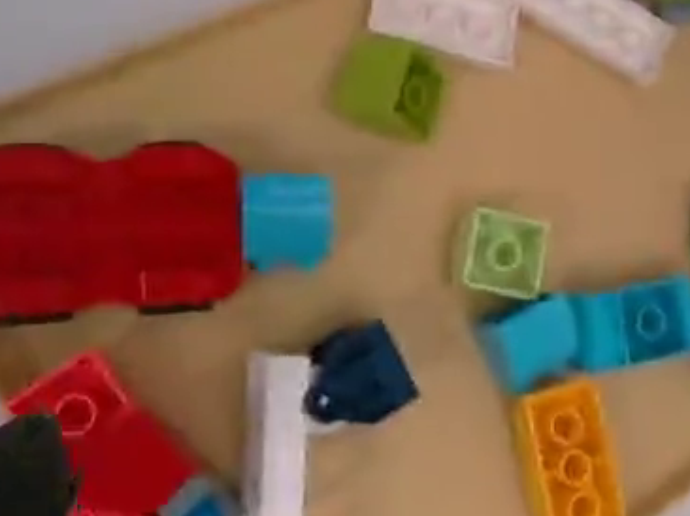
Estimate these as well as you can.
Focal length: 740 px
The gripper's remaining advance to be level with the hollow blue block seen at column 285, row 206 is 16.5 centimetres.
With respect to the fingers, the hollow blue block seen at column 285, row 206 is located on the left.
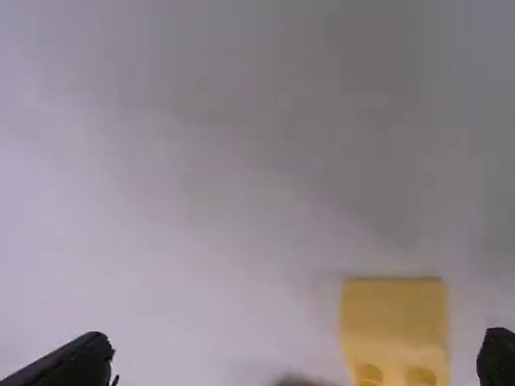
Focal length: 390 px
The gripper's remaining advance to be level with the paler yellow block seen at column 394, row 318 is 2.3 centimetres.
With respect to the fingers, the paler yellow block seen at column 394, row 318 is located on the right.
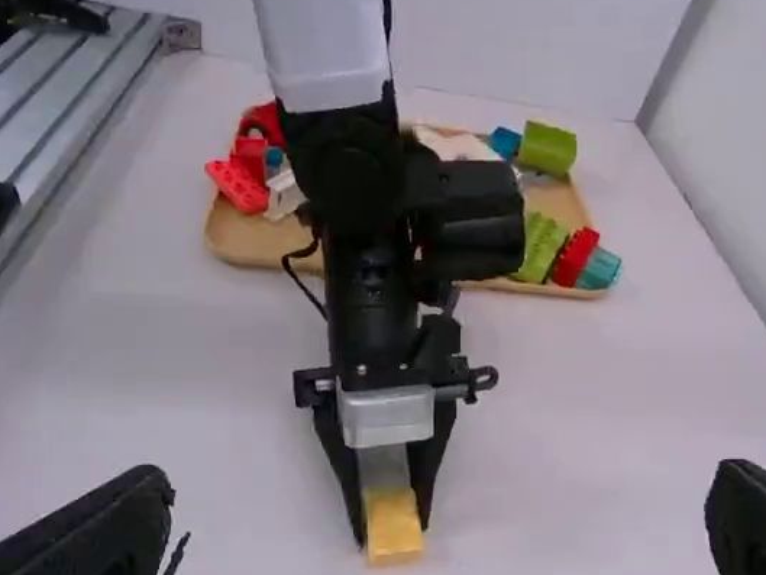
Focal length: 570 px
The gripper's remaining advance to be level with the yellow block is 16.7 centimetres.
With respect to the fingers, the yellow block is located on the left.
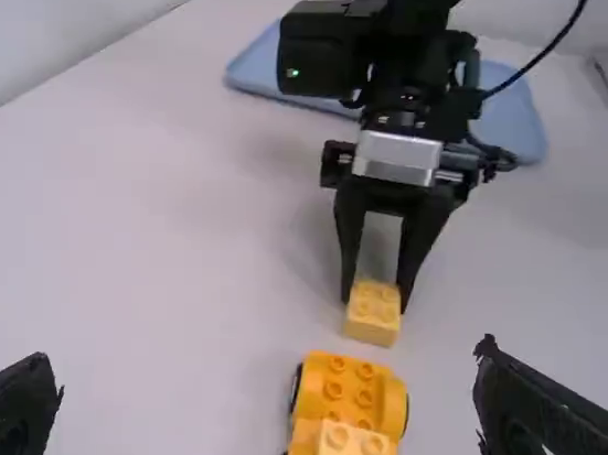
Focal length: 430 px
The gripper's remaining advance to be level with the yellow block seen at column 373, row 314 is 15.3 centimetres.
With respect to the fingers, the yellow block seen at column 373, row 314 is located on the right.
